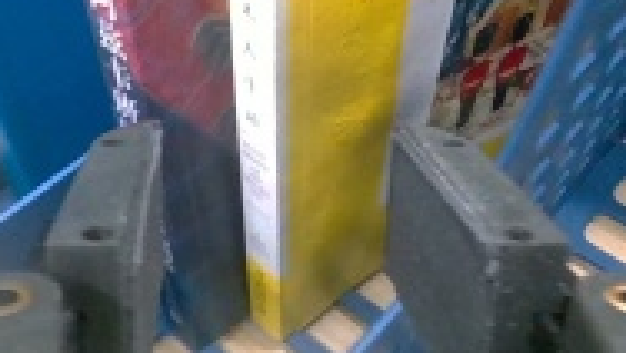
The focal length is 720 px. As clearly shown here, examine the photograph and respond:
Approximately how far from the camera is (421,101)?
0.660 ft

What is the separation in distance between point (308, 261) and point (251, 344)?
0.151 feet

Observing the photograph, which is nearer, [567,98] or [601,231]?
[567,98]

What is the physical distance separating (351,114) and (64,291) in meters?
0.117

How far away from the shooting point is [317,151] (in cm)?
18.1

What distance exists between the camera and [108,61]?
15.5 centimetres

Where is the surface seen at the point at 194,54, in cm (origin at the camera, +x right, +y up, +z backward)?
(-2.6, 2.7, -15.7)

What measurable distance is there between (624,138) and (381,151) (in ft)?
0.474

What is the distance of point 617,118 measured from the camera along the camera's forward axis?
0.269m

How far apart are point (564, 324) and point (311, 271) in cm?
14.8

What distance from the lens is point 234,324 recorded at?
0.803 feet

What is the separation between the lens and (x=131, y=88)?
0.506 feet

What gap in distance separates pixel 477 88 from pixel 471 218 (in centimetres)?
14.4

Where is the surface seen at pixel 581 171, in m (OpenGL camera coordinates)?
(0.094, 0.002, -0.273)

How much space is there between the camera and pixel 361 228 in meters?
0.228

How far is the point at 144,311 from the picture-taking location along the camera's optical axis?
0.081 meters

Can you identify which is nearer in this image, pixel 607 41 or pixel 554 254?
pixel 554 254

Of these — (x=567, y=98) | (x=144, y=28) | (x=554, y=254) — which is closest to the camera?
(x=554, y=254)

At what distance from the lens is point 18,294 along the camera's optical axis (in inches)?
2.62

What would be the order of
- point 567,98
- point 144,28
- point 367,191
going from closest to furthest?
point 144,28 < point 567,98 < point 367,191

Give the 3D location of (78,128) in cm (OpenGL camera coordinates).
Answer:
(-7.9, 1.6, -23.4)

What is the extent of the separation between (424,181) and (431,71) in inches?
4.23
